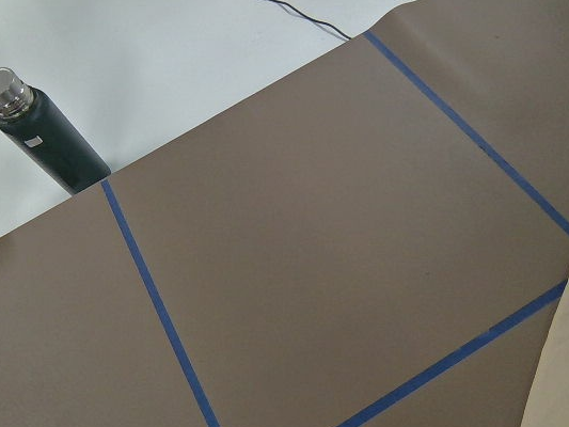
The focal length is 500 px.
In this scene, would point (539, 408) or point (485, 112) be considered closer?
point (539, 408)

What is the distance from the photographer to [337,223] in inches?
21.64

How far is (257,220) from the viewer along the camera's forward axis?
567 mm

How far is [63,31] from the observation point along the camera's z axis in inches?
37.18

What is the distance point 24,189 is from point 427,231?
0.62 metres

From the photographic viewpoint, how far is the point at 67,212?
2.007 feet

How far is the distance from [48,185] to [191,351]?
0.43 m

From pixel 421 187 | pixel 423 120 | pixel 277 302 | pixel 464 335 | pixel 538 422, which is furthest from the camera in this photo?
pixel 423 120

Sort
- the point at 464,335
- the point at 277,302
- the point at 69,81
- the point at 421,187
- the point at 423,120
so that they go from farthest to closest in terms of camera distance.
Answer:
the point at 69,81, the point at 423,120, the point at 421,187, the point at 277,302, the point at 464,335

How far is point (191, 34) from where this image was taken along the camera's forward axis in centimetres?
87.8

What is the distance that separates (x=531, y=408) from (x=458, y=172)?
24.6cm

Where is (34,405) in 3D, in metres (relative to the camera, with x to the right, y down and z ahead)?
(-0.259, 0.199, 0.505)

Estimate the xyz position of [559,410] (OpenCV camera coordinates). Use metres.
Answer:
(0.238, 0.170, 0.435)

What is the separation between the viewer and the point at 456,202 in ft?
1.77

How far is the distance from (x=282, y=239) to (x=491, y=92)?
30.5 cm

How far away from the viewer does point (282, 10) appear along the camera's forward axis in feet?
2.85

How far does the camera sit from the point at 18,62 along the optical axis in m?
0.93

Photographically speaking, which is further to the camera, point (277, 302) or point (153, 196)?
point (153, 196)

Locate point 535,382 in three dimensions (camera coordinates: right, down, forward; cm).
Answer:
(22.3, 15.1, 44.9)

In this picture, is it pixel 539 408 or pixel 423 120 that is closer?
pixel 539 408

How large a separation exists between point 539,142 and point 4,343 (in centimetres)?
63.4

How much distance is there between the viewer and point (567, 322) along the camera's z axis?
0.47m

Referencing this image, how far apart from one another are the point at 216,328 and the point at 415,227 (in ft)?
0.77
